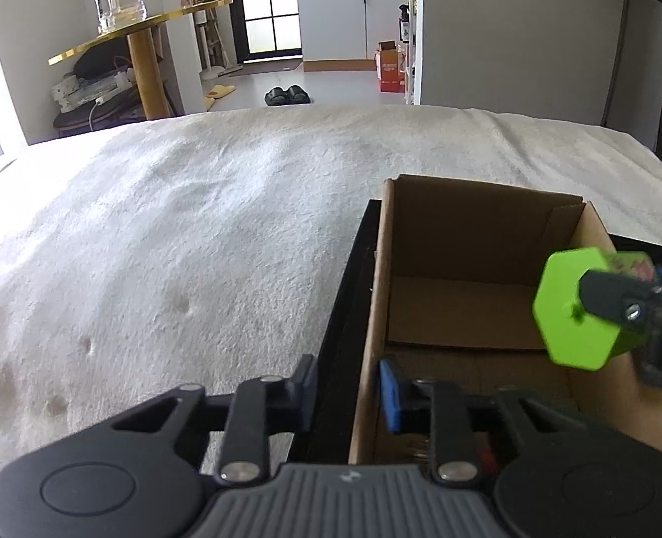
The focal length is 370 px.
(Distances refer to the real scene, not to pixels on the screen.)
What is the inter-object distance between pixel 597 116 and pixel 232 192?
1.646m

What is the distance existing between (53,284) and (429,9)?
143.2 centimetres

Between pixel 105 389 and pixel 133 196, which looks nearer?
pixel 105 389

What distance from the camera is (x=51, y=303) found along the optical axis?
30.9 centimetres

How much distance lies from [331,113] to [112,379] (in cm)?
53.0

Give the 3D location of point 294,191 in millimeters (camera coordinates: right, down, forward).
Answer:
(-43, -90, 423)

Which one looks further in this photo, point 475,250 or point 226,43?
point 226,43

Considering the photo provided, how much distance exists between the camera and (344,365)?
0.232m

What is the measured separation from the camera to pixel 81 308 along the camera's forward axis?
29.9 cm

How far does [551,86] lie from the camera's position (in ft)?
3.974

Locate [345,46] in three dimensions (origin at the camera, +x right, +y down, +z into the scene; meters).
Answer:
(0.087, -1.549, 2.247)

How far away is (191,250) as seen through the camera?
0.345 m

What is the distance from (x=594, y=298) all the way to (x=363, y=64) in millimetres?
2637

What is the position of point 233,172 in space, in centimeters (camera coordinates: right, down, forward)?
(-13.1, -12.9, 47.4)

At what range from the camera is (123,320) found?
0.283m

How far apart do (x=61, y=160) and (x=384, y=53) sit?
1.743m

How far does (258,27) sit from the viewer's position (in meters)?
2.564

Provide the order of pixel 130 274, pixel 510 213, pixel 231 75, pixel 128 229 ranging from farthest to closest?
1. pixel 231 75
2. pixel 128 229
3. pixel 130 274
4. pixel 510 213

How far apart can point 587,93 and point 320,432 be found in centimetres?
171.0

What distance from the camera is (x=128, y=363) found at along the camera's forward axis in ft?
0.827

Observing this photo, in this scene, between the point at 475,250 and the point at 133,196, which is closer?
the point at 475,250

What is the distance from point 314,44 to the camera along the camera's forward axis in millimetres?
2268

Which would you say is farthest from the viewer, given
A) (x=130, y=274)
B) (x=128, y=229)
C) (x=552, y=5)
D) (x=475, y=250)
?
(x=552, y=5)
